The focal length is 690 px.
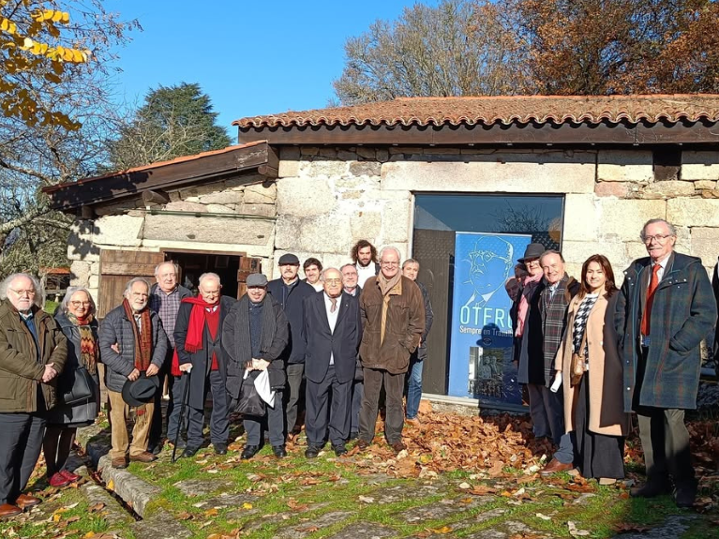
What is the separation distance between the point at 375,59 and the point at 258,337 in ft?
67.7

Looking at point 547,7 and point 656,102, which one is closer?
point 656,102

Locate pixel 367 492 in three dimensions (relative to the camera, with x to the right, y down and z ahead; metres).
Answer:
(0.06, 1.54, 4.76)

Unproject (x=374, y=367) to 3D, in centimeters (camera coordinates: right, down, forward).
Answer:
(13, 84, 591)

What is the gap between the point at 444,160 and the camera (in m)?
7.64

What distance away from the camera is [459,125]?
7.19 m

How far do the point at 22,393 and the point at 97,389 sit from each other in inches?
31.4

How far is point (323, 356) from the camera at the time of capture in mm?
5891

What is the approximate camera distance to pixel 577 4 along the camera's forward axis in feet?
53.4

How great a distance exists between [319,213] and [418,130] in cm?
152

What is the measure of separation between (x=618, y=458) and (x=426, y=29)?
2167 cm

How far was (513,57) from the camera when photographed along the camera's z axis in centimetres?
1857

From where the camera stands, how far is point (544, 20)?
1701 centimetres

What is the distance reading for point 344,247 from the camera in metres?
7.91

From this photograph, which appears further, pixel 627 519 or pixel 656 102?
pixel 656 102

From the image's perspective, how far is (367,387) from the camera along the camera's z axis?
601 centimetres

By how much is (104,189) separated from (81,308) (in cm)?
287

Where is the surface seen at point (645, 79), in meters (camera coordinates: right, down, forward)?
(6.17, -4.11, 14.72)

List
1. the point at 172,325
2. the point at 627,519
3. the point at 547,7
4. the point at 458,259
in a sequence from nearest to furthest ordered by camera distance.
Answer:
1. the point at 627,519
2. the point at 172,325
3. the point at 458,259
4. the point at 547,7

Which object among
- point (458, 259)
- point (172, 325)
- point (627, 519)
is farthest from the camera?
point (458, 259)

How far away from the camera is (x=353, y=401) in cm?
636

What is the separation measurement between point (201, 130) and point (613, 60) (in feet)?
51.9

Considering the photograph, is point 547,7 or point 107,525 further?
point 547,7
